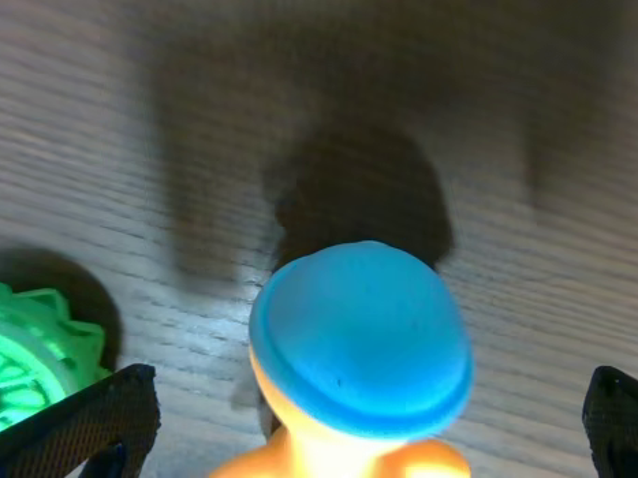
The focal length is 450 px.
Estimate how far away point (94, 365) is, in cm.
12.5
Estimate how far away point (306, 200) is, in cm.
12.8
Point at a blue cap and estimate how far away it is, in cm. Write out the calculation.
Location: (359, 340)
Opposite edges: (269, 378), (459, 315)
Span in pixels = √((459 − 269)² + (378 − 315)²) = 200 px
Actual span ≈ 4.5 cm
Depth = focal length × actual span / span in pixels = 450 × 4.5 / 200 = 10.1 cm
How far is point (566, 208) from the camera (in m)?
0.135
